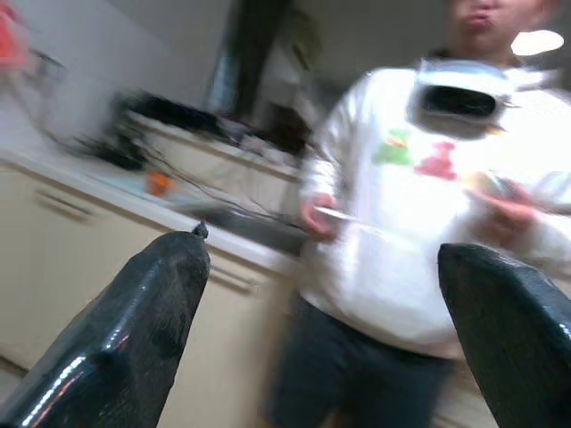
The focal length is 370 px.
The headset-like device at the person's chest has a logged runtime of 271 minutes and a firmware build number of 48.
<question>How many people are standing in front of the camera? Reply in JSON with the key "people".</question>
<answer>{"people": 1}</answer>
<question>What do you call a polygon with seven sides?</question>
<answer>A polygon with seven sides is called a heptagon.</answer>
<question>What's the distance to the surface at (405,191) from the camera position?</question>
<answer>0.699 m</answer>
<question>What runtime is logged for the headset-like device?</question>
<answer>271 minutes</answer>
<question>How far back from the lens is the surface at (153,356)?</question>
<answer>0.069 m</answer>
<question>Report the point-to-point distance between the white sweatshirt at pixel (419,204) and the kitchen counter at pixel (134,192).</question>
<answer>0.924 m</answer>
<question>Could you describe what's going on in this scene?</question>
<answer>A person in a white long-sleeved top and dark bottoms stands beside a counter with cream cabinets, with a headset-like device hanging at their chest. Cables and dark items are cluttered along the wall behind the counter. The picture is blurry, and two dark gripper fingers show at the bottom.</answer>
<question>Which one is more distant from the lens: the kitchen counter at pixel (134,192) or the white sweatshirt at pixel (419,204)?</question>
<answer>the kitchen counter</answer>
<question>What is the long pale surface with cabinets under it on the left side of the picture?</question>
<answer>It is a kitchen-style counter.</answer>
